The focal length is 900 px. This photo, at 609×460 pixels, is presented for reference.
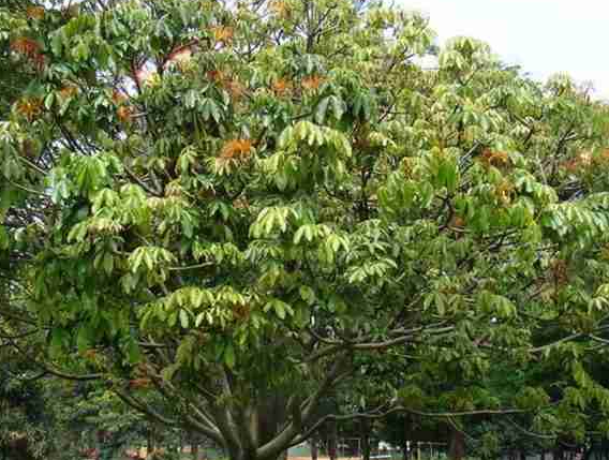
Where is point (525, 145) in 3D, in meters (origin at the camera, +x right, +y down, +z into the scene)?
(2.04, -0.78, 8.38)

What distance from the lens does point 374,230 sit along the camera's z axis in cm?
648

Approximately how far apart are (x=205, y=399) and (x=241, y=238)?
255 cm

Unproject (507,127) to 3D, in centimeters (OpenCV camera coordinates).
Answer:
(179, -91, 802)

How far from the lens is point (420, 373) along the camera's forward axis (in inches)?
420

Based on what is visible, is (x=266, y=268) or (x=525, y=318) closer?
(x=266, y=268)

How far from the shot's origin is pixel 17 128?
5.90m

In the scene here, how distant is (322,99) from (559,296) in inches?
121

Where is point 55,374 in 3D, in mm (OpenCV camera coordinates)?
(-2486, 1443, 8983)

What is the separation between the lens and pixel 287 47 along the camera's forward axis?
8073 mm

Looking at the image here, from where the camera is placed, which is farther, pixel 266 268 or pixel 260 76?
pixel 260 76

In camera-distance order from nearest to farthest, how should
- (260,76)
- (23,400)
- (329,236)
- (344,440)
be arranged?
(329,236)
(260,76)
(23,400)
(344,440)

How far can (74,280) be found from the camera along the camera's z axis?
5560 mm

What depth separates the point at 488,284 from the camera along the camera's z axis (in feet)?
25.2

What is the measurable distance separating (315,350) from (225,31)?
2.98 meters

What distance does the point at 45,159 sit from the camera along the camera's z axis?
24.5 ft

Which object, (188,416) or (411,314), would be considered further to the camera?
(188,416)

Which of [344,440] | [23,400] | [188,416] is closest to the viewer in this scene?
[188,416]

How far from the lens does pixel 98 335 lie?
5.74 meters

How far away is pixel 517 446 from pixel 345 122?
2885cm

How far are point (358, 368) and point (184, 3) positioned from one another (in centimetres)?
523

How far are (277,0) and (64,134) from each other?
10.2 feet

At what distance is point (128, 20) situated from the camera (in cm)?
700
